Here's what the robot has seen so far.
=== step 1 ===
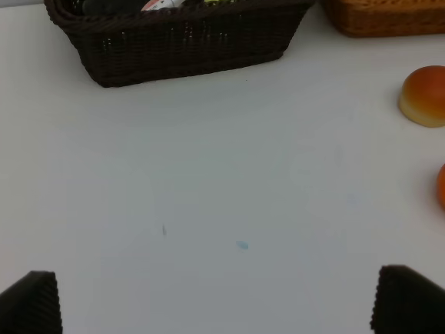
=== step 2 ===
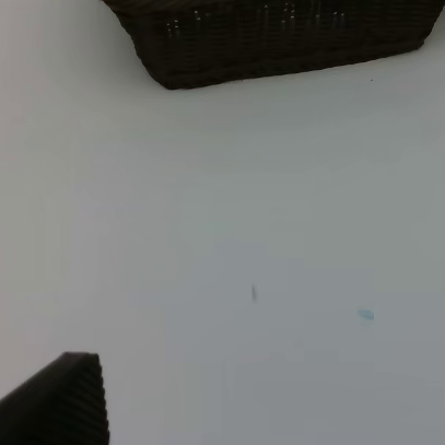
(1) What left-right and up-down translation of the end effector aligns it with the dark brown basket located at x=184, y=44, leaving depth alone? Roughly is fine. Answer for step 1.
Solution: Left: 22 millimeters and up: 3 millimeters.
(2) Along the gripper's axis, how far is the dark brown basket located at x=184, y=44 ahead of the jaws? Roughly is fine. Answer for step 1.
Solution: 416 millimeters.
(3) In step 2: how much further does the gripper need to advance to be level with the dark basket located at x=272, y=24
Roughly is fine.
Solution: 409 millimeters.
